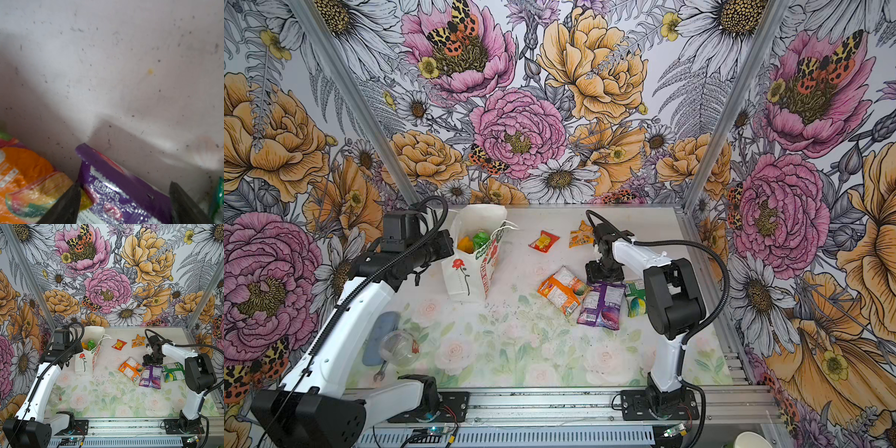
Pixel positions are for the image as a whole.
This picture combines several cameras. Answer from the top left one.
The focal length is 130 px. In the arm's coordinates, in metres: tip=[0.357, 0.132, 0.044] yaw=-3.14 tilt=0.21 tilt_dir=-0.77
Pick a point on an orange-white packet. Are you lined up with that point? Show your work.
Orange-white packet: pixel (7, 174)
Going straight down, the gripper lands at: (123, 187)
Error right in the picture ≈ -0.078 m
Error up in the picture ≈ 0.017 m
Picture right, in the arm's axes = (cos(yaw), sin(yaw)) = (cos(-3.14), sin(-3.14)) = (-1.000, -0.002)
Picture up, in the arm's axes = (-sin(yaw), cos(yaw)) = (0.002, -1.000)
Move = error right * picture right + error up * picture up = -0.078 * (-1.000, -0.002) + 0.017 * (0.002, -1.000) = (0.078, -0.017) m
New position = tip + move = (0.357, 0.132) + (0.078, -0.017) = (0.435, 0.115) m
Length of the move = sqrt(0.078^2 + (-0.017)^2) = 0.080 m
Lined up (within 0.02 m)? 0.080 >= 0.02, so no
